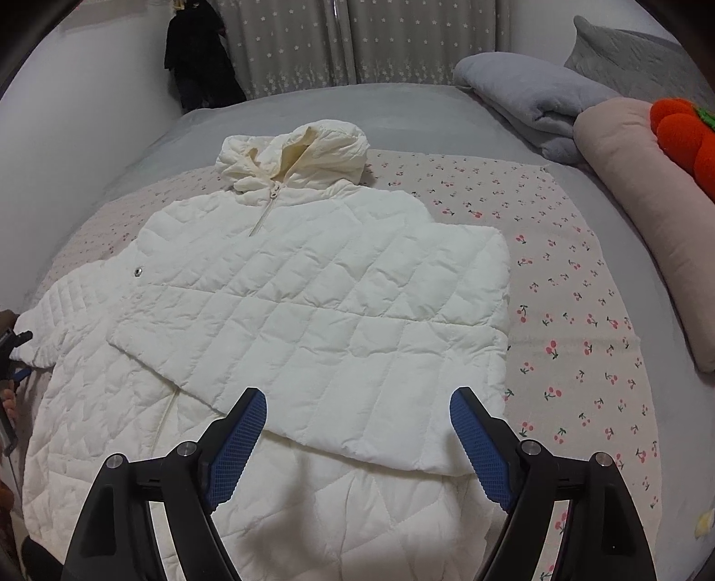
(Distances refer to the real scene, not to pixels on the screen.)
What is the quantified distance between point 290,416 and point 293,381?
0.024 metres

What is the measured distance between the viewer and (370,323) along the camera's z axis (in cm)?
19.8

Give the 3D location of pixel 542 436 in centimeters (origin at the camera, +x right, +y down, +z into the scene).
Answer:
(14.4, 10.9, 16.1)

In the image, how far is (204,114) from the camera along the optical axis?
3.494 ft

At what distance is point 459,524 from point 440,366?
10.5 centimetres

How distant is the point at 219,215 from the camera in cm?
34.4

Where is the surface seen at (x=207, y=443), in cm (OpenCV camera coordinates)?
(-4.8, 4.7, 7.0)

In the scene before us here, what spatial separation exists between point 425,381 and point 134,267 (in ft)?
1.303

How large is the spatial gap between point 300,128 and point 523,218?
13.38 inches

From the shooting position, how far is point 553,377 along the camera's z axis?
19.1 cm

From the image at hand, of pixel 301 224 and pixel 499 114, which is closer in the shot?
pixel 301 224

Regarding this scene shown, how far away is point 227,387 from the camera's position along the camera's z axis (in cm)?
17.7

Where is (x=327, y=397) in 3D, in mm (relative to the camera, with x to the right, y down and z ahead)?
(-19, 67, 168)

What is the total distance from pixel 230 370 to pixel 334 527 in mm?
130

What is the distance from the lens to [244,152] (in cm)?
38.5

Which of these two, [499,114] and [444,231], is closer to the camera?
[444,231]

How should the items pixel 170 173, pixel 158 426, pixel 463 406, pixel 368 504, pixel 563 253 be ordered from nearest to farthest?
pixel 463 406 → pixel 368 504 → pixel 158 426 → pixel 563 253 → pixel 170 173

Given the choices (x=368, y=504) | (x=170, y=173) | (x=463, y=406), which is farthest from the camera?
(x=170, y=173)

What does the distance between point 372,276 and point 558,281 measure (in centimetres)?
21.3

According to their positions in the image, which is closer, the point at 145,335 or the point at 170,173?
the point at 145,335

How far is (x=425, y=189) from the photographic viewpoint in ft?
1.239

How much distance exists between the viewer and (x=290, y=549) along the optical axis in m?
0.110

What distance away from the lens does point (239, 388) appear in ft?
0.578
